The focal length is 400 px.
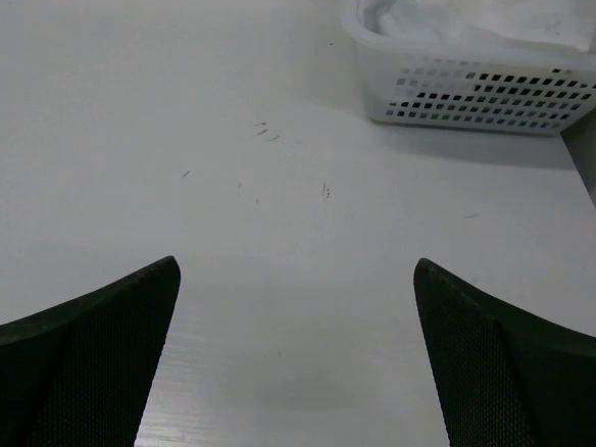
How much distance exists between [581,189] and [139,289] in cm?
37.1

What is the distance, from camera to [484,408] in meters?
0.09

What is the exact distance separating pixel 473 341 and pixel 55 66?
0.47m

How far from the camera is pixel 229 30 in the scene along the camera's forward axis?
46.2 cm

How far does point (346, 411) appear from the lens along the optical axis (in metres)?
0.23

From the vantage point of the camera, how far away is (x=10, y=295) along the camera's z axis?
26.8cm

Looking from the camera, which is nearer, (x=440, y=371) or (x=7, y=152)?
(x=440, y=371)

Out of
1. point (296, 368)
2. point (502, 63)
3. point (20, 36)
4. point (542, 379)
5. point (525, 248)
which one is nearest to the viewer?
point (542, 379)

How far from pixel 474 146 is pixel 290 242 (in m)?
0.20

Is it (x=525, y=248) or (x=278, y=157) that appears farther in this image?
(x=278, y=157)

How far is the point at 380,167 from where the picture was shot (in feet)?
1.13

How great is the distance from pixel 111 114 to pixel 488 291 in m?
0.35

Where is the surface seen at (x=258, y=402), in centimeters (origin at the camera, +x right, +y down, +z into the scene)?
(-2.3, 10.4, 23.4)

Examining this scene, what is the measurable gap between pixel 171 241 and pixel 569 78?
328mm

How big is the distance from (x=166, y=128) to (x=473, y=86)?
10.48 inches

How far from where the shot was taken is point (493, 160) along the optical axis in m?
0.35

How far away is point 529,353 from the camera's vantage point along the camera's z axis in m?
0.07

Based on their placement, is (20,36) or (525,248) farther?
(20,36)

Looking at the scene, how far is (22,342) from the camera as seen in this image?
0.243 feet

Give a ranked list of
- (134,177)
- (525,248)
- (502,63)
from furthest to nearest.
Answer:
(134,177)
(525,248)
(502,63)

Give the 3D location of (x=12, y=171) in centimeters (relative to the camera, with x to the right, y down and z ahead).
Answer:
(-23.1, -4.2, 32.8)

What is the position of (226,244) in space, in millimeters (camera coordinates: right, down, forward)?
(-52, 15, 295)

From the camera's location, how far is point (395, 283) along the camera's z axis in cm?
28.1
